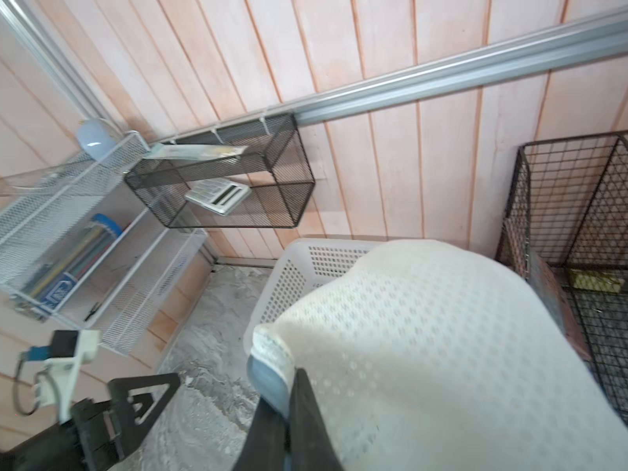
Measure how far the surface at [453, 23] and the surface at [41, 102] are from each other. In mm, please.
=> 753 mm
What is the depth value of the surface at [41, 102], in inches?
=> The surface at [41, 102] sits about 19.3 in away.
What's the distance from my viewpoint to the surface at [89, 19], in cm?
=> Its depth is about 44.1 cm.
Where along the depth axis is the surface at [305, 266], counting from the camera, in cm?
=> Roughly 64.2 cm from the viewpoint.
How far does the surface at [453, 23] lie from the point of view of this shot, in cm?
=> Roughly 33.6 cm.
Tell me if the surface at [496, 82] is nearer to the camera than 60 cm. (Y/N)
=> Y
